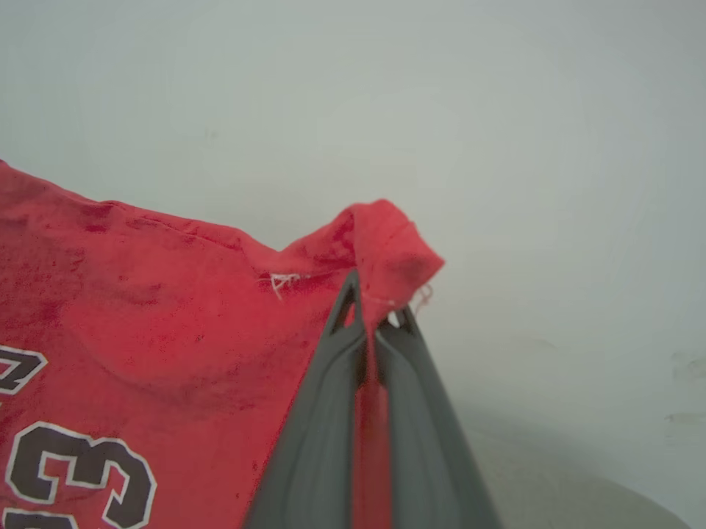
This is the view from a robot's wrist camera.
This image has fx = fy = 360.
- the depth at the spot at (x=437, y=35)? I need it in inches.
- 15.3 in
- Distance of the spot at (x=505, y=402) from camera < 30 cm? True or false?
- false
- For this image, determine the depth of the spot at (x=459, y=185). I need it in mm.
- 442 mm
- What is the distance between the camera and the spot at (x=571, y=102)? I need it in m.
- 0.365 m
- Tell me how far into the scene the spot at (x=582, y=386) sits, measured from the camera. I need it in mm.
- 482 mm
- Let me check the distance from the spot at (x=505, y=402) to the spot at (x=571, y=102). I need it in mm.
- 421 mm
